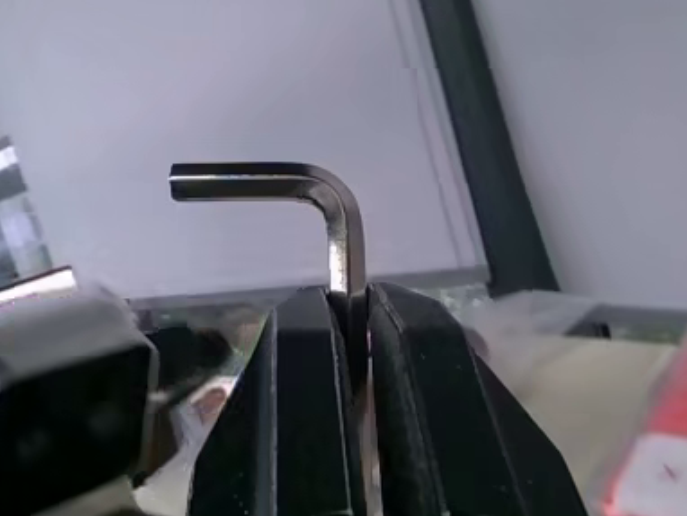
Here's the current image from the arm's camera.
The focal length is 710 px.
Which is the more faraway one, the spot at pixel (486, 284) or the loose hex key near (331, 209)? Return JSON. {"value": "spot at pixel (486, 284)"}
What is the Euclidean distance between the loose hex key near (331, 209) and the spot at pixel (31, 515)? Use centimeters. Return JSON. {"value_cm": 11.6}
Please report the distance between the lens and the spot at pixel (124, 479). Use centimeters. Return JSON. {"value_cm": 17.9}
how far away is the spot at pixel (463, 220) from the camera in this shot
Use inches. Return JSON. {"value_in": 35.7}
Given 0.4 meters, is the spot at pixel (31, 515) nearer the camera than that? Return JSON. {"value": true}
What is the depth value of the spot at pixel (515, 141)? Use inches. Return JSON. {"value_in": 32.7}
